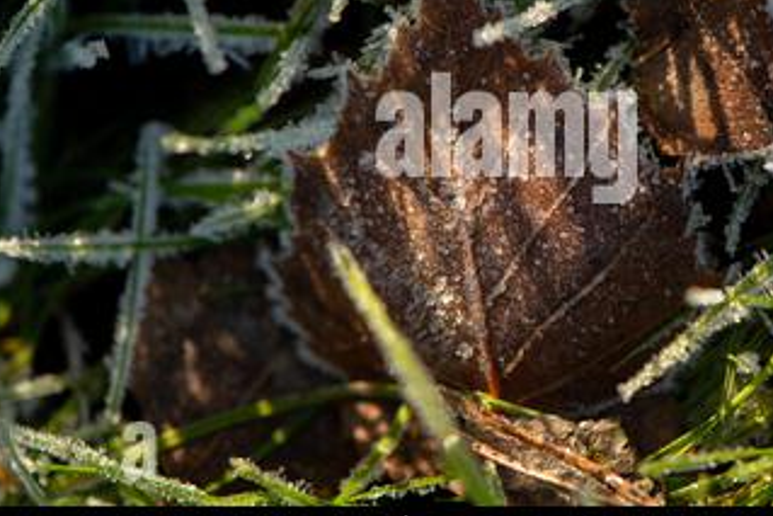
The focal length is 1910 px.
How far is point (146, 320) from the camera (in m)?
0.215
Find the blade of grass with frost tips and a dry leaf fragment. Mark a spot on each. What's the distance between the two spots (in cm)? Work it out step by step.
Blade of grass with frost tips: at (136, 270), depth ≈ 21.1 cm
Dry leaf fragment: at (481, 236), depth ≈ 19.3 cm
Gap in the image plane ≈ 3.9 cm
Depth gap = 21.1 - 19.3 = 1.8 cm
Straight-line distance = √(gap in the image plane² + depth gap²) = √(3.9² + 1.8²) = 4.3 cm
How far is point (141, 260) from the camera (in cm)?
21.1
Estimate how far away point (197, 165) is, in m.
0.215
